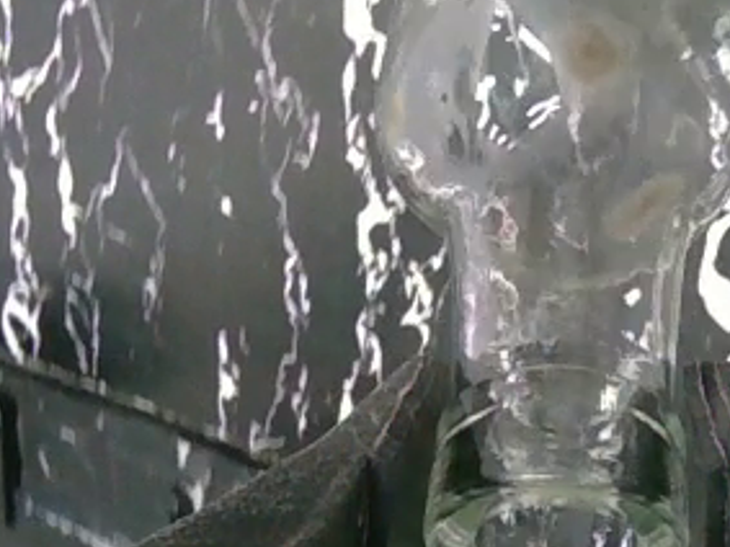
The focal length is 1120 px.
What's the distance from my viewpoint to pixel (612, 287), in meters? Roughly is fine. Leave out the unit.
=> 0.13
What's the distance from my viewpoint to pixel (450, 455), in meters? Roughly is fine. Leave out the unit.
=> 0.13
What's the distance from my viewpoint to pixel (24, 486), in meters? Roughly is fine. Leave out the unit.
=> 0.59
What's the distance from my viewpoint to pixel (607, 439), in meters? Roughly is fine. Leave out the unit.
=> 0.13
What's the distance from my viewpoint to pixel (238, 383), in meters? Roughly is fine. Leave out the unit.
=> 0.47
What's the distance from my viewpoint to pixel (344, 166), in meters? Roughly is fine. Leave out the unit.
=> 0.41
